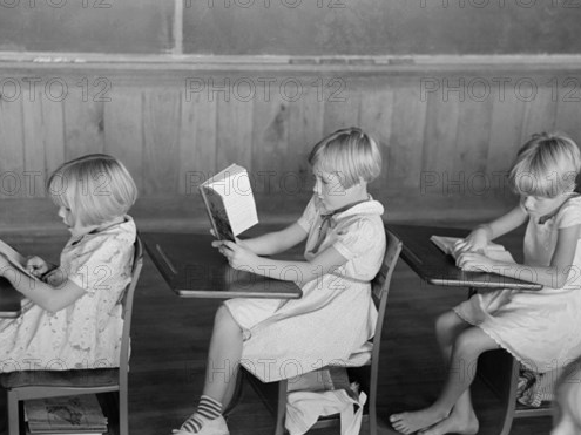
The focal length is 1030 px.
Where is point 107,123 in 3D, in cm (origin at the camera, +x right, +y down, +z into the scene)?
(-93, -48, 526)

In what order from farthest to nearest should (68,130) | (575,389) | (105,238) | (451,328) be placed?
1. (68,130)
2. (451,328)
3. (105,238)
4. (575,389)

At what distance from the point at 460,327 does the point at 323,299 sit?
1.84 ft

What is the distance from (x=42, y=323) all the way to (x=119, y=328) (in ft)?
0.73

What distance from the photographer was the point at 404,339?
14.6 feet

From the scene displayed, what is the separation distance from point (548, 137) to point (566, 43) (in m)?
2.56

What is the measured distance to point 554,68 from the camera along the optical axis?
5760 millimetres

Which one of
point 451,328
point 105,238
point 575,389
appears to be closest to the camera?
point 575,389

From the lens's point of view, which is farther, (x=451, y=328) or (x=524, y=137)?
(x=524, y=137)

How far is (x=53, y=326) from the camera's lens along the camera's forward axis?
3044mm

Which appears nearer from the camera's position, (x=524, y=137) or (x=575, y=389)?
(x=575, y=389)

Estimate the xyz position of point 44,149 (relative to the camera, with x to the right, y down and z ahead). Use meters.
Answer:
(-1.25, -0.35, 5.23)

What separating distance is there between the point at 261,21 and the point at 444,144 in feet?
4.26

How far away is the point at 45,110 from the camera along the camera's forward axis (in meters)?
5.16

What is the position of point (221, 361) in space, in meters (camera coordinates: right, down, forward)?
(-0.21, 0.45, 3.19)

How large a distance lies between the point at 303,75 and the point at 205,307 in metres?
1.46

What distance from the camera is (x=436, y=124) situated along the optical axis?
5.76 meters

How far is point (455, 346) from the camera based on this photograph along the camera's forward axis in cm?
341

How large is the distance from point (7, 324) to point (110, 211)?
452 millimetres

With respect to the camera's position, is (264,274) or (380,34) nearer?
(264,274)

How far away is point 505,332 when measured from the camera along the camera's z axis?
3351mm

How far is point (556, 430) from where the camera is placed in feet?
5.70

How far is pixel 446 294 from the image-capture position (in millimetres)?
4997
